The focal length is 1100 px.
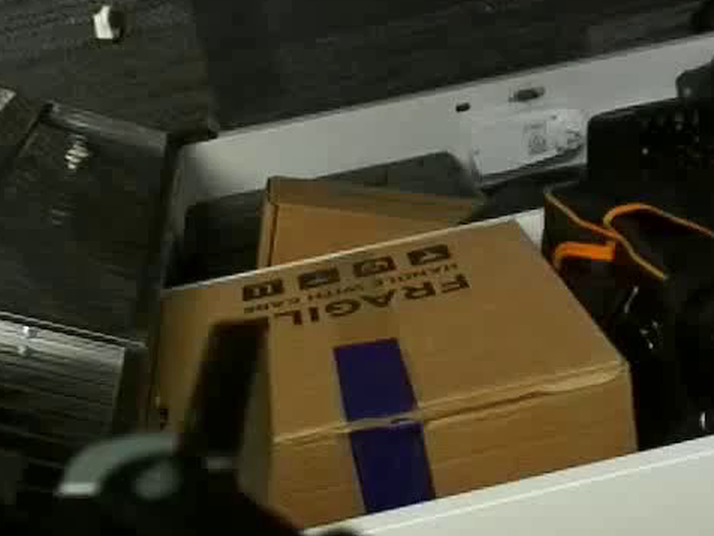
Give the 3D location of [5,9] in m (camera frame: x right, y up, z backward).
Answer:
(-0.610, 0.448, -1.974)

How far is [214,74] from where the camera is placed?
6.635ft

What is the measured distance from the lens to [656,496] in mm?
686

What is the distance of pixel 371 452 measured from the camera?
793mm

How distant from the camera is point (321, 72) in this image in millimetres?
2034

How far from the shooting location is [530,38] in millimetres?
2036

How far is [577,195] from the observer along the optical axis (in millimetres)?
1128

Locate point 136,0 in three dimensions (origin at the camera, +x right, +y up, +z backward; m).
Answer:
(-0.383, 0.467, -1.977)

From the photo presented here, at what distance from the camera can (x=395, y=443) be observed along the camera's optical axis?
794mm

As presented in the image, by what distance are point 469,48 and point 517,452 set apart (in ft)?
4.410

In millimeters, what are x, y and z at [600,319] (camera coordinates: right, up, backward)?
(213, -45, -945)

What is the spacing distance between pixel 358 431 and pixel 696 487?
23.9 centimetres

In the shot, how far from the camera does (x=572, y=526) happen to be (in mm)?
688

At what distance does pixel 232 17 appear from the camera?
1.995 metres
